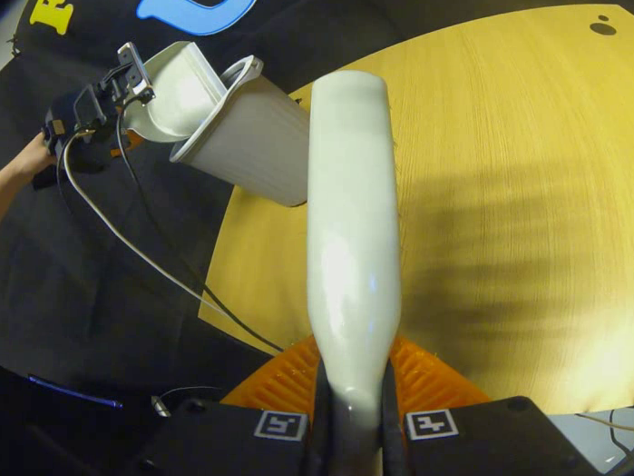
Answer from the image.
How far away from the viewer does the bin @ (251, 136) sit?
39.3 centimetres.

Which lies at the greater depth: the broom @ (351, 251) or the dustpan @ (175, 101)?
The dustpan.

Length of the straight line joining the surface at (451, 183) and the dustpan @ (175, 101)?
42.8 centimetres.

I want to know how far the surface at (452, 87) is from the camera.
37.8 centimetres.

